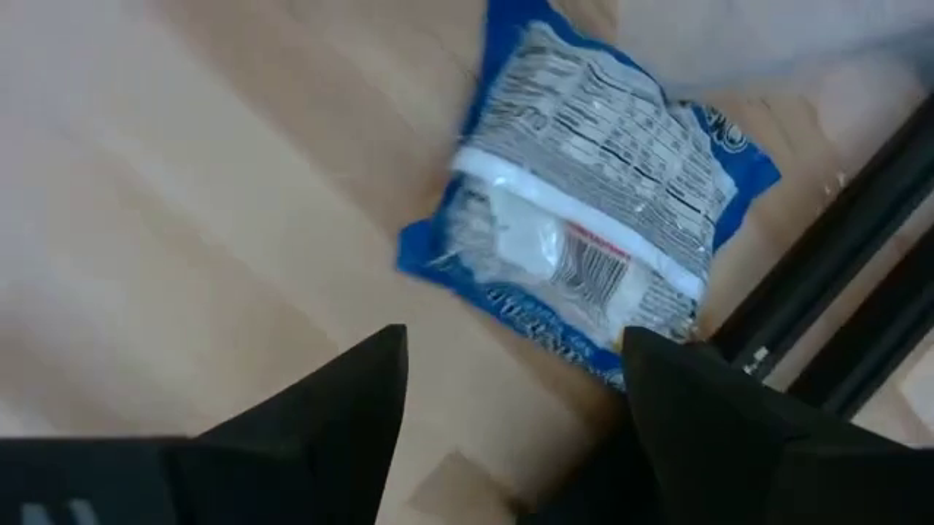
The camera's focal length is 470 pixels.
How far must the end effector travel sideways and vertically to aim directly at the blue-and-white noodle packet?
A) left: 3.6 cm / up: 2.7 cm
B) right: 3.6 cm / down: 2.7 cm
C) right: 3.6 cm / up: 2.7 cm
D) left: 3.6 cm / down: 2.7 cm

C)

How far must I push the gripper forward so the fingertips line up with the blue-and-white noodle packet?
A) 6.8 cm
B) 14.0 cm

A)

